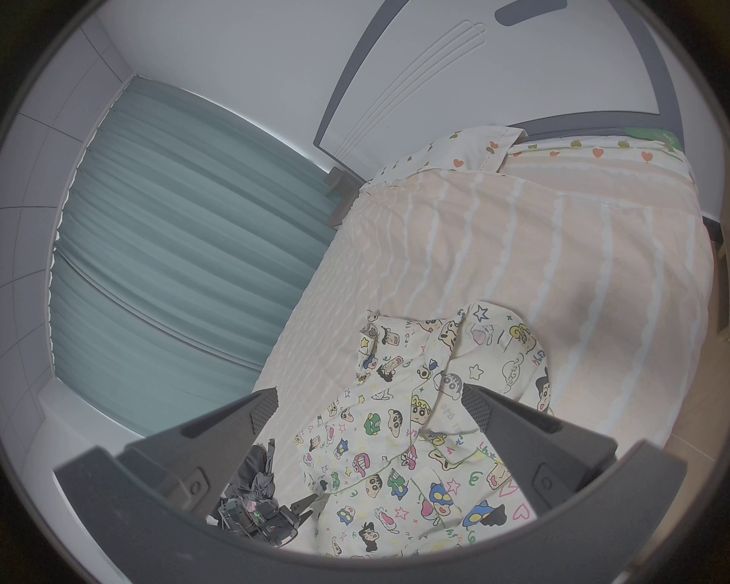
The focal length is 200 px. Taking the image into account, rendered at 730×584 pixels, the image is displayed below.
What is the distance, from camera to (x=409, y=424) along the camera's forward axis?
287 millimetres

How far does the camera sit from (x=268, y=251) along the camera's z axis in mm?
1404

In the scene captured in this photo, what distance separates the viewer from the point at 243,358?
57.71 inches

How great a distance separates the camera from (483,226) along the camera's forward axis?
12.42 inches

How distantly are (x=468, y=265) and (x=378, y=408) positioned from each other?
12.84 inches

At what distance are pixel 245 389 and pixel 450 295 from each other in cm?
191.5

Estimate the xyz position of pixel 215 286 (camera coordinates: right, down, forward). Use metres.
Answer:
(-1.126, -0.042, 1.272)

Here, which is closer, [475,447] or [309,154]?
[475,447]

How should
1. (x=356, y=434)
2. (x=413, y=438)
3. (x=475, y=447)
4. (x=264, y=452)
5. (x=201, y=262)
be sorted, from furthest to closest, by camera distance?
(x=201, y=262)
(x=264, y=452)
(x=356, y=434)
(x=413, y=438)
(x=475, y=447)

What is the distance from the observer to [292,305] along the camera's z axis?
1572 mm

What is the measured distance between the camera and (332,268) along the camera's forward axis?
1.008 metres

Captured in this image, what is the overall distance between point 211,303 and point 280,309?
561mm

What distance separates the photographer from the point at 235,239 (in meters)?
1.274

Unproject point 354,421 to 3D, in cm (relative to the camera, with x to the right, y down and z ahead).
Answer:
(-2.3, 29.0, 39.3)

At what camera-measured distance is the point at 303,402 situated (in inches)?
24.53

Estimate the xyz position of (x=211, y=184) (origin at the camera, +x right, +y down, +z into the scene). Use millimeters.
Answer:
(-1116, -780, 1097)

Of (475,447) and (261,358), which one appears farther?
(261,358)

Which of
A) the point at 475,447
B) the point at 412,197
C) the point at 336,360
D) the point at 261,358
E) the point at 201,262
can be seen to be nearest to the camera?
the point at 475,447

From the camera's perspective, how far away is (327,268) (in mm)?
1089

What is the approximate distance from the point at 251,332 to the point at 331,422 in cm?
132.1

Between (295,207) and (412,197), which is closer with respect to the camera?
(412,197)

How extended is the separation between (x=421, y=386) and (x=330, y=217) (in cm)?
153.8

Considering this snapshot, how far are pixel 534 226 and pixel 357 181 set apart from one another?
1.252 meters
